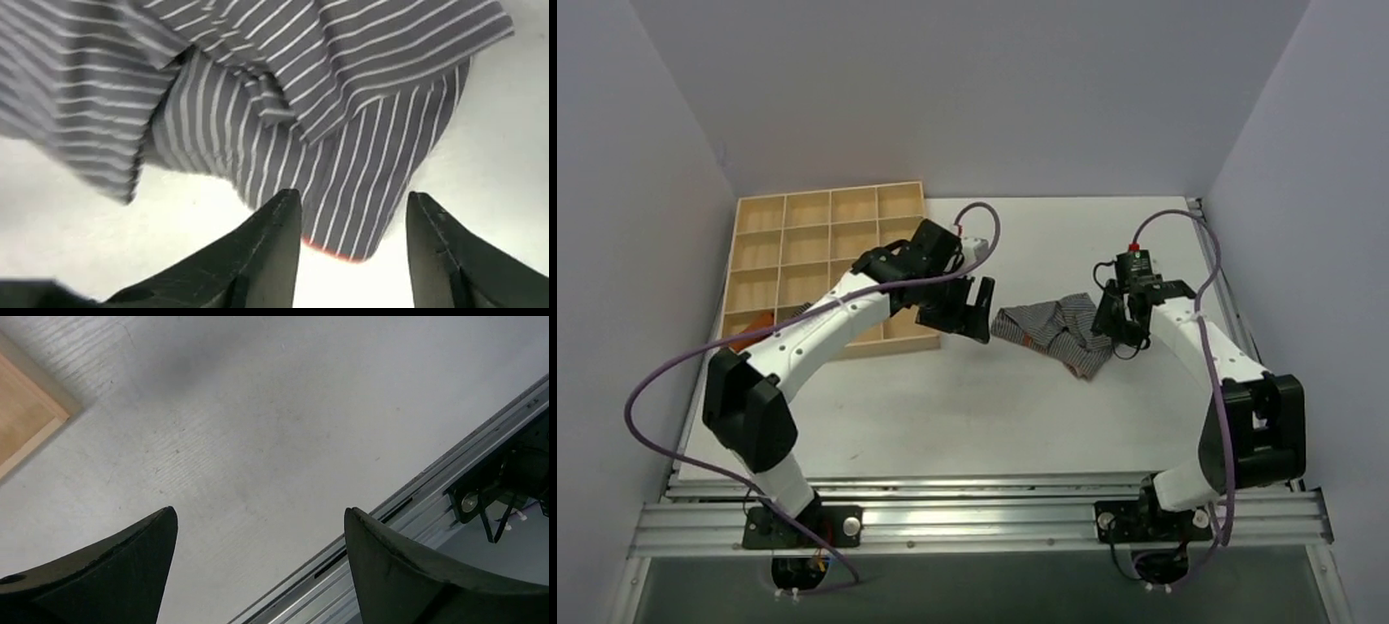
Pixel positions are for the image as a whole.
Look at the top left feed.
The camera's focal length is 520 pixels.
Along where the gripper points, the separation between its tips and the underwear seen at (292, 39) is 72 mm.
